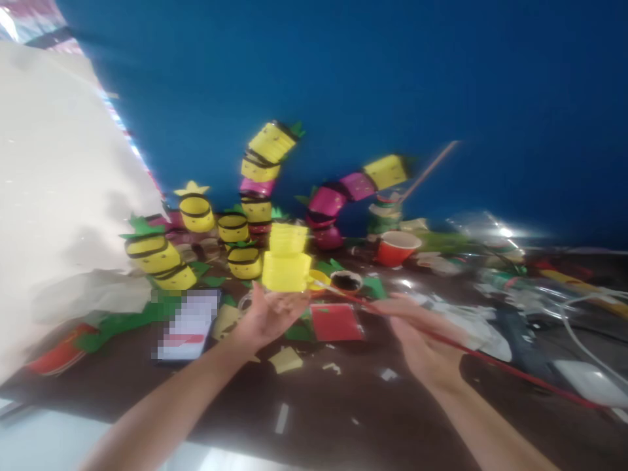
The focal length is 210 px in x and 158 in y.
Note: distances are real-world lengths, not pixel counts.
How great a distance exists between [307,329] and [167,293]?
0.280 m

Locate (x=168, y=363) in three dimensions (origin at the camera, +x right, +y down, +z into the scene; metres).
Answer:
(-0.216, 0.257, 0.283)

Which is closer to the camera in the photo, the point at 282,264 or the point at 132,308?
the point at 282,264

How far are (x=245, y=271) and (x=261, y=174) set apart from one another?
25.0 cm

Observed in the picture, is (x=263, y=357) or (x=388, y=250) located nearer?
(x=263, y=357)

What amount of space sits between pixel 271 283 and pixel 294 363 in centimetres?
16.5

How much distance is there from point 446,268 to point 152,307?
0.588m

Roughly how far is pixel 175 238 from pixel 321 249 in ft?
1.135

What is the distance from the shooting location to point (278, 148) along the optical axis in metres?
0.354

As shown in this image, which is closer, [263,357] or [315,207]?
[263,357]

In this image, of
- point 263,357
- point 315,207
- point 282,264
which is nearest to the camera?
point 282,264

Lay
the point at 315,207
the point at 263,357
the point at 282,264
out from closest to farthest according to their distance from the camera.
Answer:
the point at 282,264
the point at 263,357
the point at 315,207

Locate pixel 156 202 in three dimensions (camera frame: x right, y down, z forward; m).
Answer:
(-0.369, -0.103, 0.439)

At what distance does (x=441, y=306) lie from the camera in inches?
15.59

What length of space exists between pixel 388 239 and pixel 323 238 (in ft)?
0.448

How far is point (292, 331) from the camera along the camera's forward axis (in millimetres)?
344

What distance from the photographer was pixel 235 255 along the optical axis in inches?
15.76

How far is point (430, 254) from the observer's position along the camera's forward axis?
540 millimetres

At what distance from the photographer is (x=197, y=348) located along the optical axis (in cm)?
29.7

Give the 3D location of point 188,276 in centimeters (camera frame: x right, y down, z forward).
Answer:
(-24.7, 10.9, 37.9)

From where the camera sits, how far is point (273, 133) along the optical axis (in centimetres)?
33.1

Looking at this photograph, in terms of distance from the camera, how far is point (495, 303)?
43.0cm

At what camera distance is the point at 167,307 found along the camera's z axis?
36.4 centimetres
